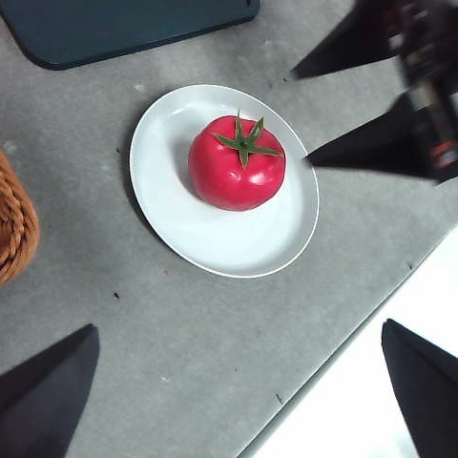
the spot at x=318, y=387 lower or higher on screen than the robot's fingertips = lower
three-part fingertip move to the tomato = left by 0.6 cm, up by 0.3 cm and forward by 24.1 cm
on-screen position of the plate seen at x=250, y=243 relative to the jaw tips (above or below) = above
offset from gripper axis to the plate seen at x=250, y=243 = right by 0.7 cm and down by 8.0 cm
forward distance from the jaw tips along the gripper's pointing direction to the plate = 26.2 cm
